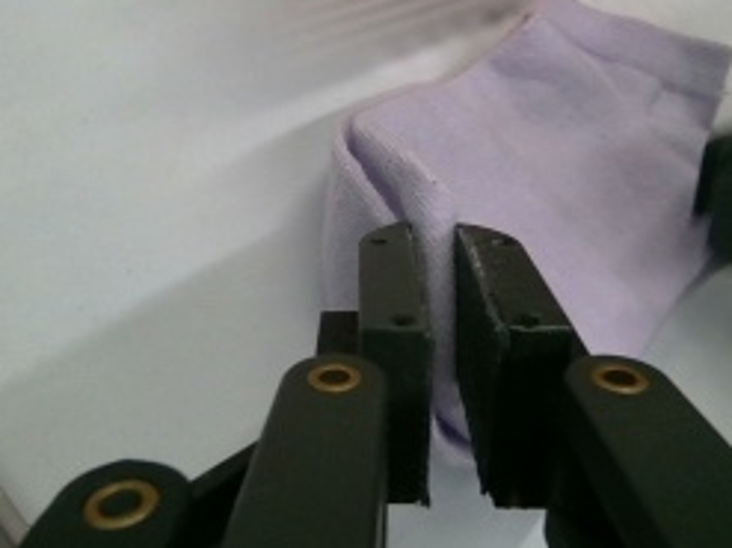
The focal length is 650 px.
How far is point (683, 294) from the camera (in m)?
0.18
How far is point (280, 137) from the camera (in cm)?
14.7
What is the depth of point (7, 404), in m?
0.10
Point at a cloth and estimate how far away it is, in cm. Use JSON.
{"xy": [543, 146], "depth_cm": 17.2}
